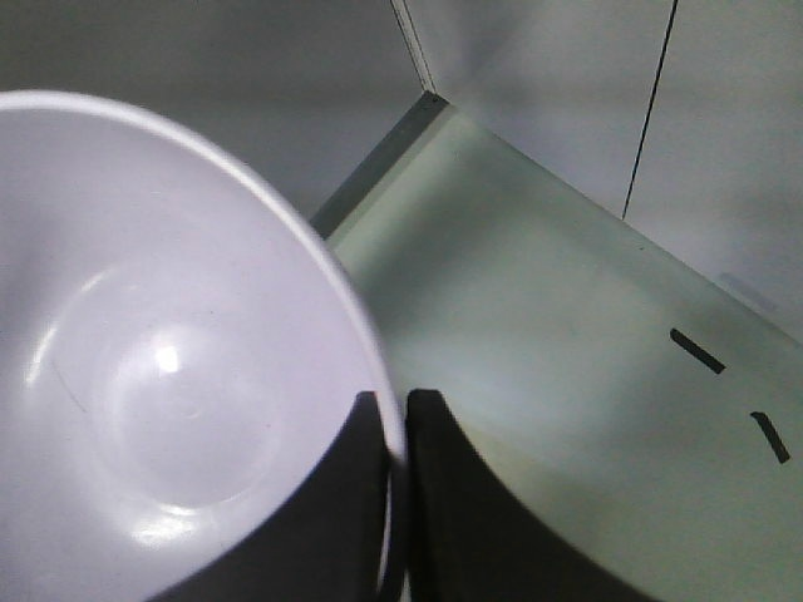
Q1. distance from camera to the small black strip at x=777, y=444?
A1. 0.987 meters

